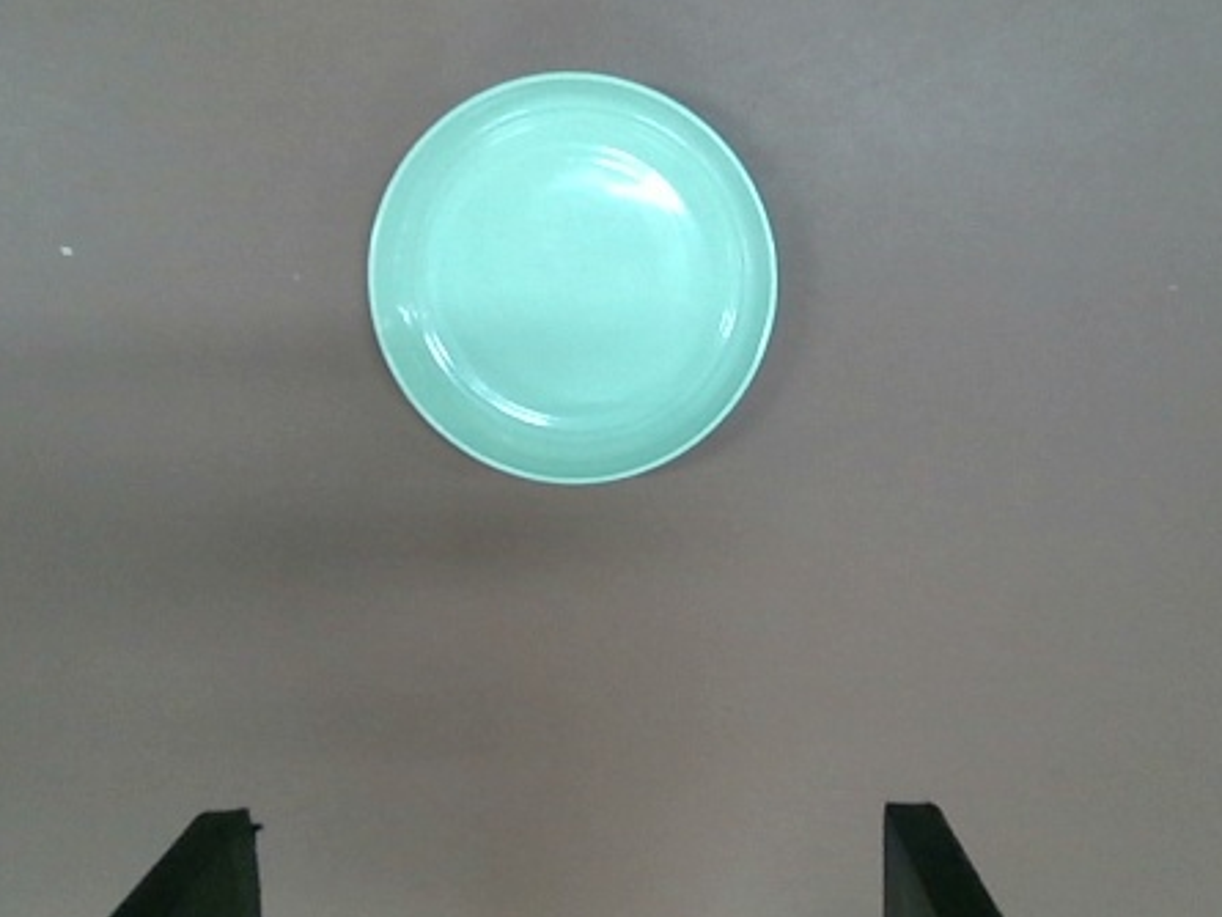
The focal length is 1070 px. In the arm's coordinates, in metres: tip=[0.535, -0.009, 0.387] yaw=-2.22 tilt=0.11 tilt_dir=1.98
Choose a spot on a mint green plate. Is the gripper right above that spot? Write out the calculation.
Mint green plate: at (569, 267)
Going straight down, the gripper lands at: (652, 396)
Gap right in the picture ≈ -0.040 m
Gap up in the picture ≈ 0.065 m
Picture right, in the arm's axes = (cos(yaw), sin(yaw)) = (cos(-2.22), sin(-2.22)) = (-0.605, -0.797)
Picture up, in the arm's axes = (-sin(yaw), cos(yaw)) = (0.797, -0.605)
Move = gap right * picture right + gap up * picture up = -0.040 * (-0.605, -0.797) + 0.065 * (0.797, -0.605) = (0.076, -0.007) m
Target = tip + move = (0.535, -0.009) + (0.076, -0.007) = (0.611, -0.016) m
Distance to move = sqrt(0.076^2 + (-0.007)^2) = 0.076 m
Lined up (within 0.02 m)? 0.076 >= 0.02, so no
